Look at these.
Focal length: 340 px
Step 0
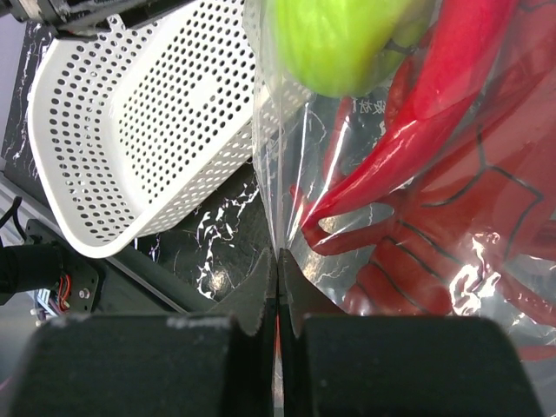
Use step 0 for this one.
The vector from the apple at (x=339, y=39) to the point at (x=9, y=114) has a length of 67.1 cm.
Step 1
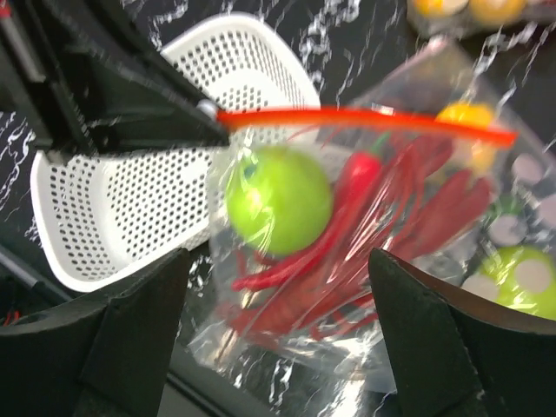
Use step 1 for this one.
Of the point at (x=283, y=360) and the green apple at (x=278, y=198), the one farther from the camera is the point at (x=283, y=360).
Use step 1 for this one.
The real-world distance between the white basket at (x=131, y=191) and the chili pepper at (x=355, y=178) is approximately 35.7 cm.
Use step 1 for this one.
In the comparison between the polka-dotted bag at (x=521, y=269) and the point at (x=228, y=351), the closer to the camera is the polka-dotted bag at (x=521, y=269).
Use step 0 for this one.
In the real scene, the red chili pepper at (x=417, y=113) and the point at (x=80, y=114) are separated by 41.3 cm, point to point.
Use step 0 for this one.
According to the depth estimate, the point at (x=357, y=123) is 16.5 cm from the camera.
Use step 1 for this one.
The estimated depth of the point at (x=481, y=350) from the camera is 6.6 cm.
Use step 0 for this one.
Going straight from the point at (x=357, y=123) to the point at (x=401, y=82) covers 2.7 cm.
